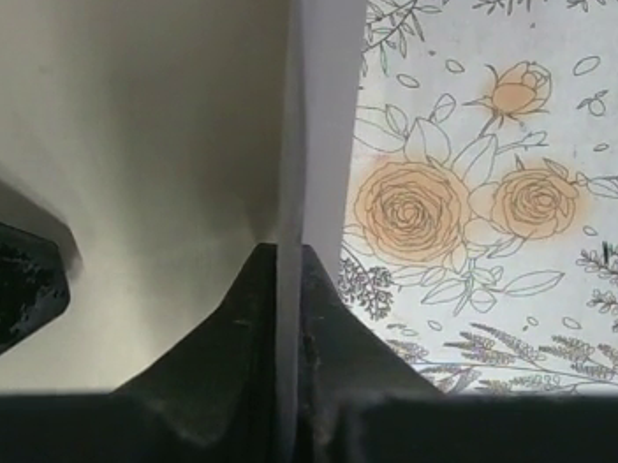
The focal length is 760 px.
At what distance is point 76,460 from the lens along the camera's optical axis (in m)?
0.033

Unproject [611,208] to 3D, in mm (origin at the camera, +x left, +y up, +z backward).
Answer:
(-99, 8, -251)

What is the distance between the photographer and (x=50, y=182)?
0.117 meters

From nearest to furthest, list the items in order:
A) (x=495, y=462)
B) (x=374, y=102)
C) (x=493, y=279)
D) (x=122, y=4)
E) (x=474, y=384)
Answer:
(x=495, y=462) → (x=122, y=4) → (x=374, y=102) → (x=493, y=279) → (x=474, y=384)

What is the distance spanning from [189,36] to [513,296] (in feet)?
0.634

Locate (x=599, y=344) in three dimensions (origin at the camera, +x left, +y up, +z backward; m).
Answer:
(-0.103, -0.039, -0.275)

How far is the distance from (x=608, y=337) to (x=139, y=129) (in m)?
0.211

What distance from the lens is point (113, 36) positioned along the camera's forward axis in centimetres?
10.7

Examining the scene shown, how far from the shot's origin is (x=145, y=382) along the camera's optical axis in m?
0.084

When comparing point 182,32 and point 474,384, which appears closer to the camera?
point 182,32

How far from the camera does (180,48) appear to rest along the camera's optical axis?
4.38 inches

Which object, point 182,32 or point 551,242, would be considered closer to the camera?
point 182,32

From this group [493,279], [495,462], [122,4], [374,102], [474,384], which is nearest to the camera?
[495,462]

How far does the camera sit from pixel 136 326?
0.135 m

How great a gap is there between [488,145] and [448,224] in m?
0.032

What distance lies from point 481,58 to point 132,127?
15.1cm

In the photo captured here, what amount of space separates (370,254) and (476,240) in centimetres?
3.8

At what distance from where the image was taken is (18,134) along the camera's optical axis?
4.37 inches

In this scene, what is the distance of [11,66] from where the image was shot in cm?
10.5

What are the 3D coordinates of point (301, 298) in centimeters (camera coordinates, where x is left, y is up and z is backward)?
(0.1, -1.0, -11.4)

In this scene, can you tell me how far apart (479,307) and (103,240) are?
0.183m

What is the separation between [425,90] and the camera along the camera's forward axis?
0.808ft
